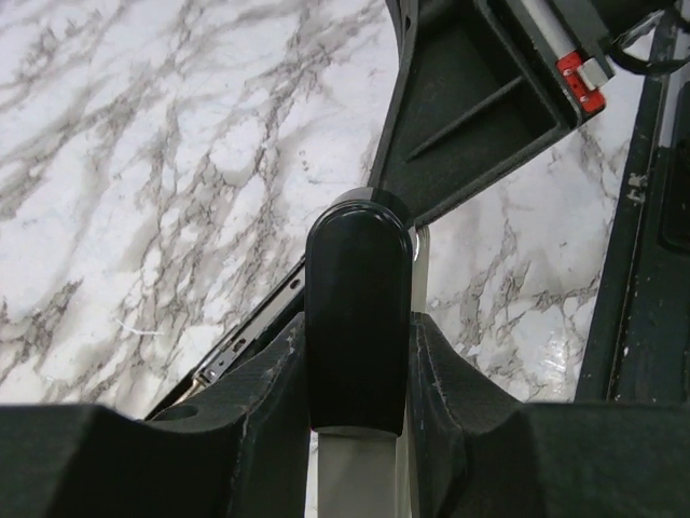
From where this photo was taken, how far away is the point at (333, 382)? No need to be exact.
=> 0.12 m
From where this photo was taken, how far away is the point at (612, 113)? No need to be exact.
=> 0.42 m
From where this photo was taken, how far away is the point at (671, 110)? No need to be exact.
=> 0.42 m
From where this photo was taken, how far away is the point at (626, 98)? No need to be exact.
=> 0.43 m
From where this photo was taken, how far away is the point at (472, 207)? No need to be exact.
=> 0.38 m
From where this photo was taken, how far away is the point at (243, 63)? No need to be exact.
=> 0.50 m
